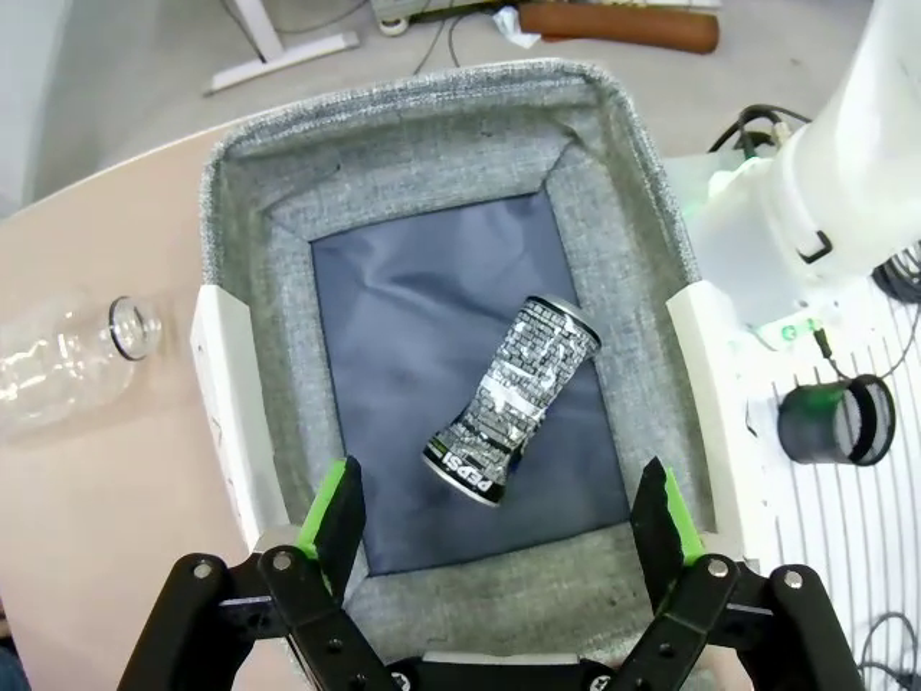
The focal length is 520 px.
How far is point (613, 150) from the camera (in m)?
0.277
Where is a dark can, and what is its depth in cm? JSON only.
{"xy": [514, 399], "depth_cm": 26.3}
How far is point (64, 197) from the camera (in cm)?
34.0
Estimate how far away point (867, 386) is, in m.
0.367
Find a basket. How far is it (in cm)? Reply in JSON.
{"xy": [433, 115], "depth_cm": 26.2}
